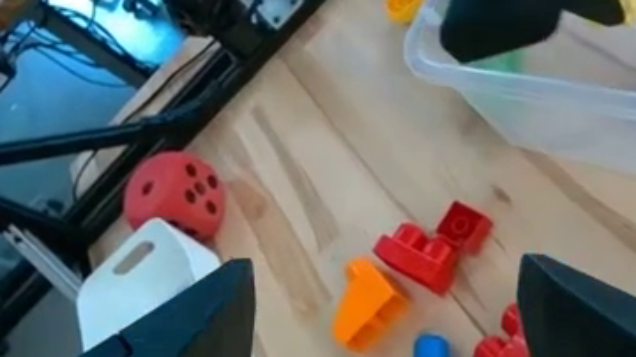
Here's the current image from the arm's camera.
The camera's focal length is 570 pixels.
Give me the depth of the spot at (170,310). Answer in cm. 8.2 centimetres
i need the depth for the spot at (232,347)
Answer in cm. 9.0 centimetres
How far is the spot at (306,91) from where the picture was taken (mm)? 668 millimetres
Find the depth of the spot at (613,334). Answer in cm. 7.3 centimetres
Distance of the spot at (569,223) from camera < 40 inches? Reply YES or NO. YES
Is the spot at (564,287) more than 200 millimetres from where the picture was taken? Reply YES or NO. NO
